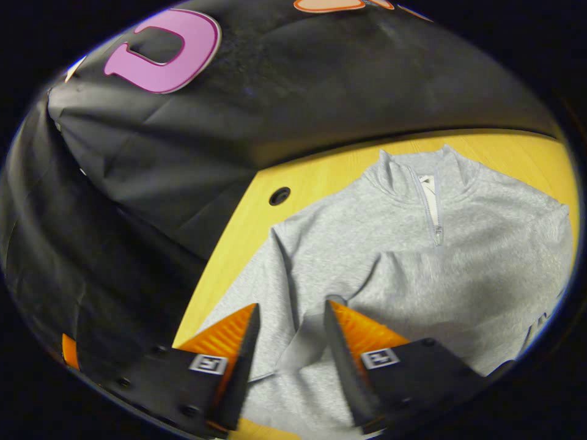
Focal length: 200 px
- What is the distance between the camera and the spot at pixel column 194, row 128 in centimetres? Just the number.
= 34
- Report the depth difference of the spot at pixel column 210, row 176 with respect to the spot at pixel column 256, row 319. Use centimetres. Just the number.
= 35
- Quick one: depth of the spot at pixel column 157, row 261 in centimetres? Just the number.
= 60
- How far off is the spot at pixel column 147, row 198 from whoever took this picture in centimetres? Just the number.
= 47
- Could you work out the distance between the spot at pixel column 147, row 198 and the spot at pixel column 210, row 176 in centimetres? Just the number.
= 23
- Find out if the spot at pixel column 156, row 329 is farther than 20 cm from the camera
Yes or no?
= yes
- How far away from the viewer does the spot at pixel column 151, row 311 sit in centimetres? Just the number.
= 55
